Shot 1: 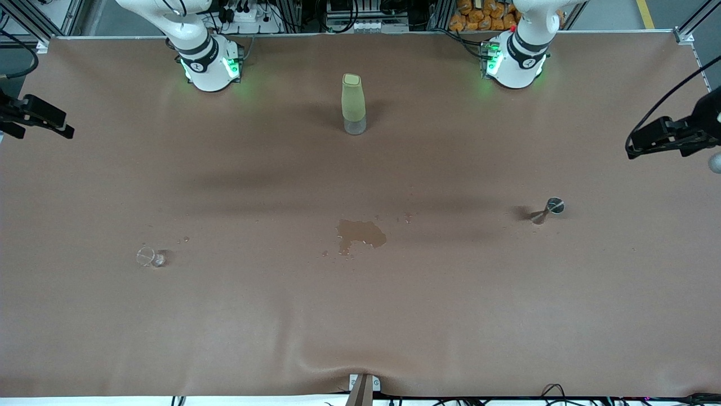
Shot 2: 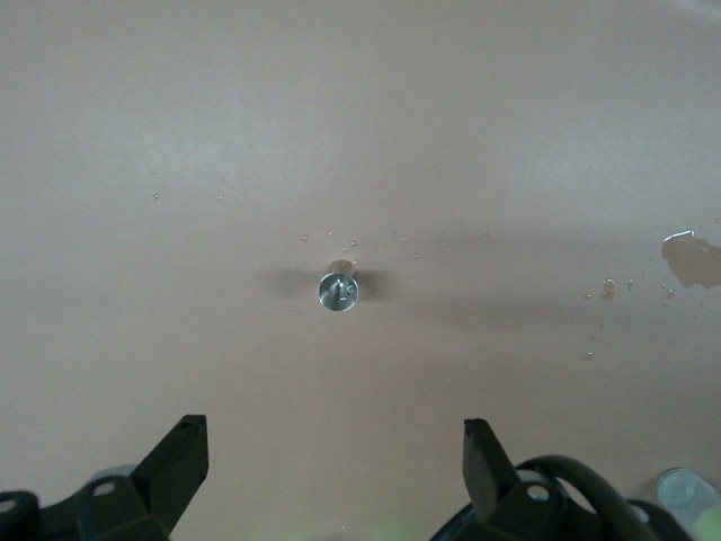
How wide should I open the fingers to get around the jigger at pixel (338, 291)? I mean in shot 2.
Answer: approx. 5.0 cm
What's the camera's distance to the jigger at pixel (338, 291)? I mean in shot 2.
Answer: approx. 52.3 cm
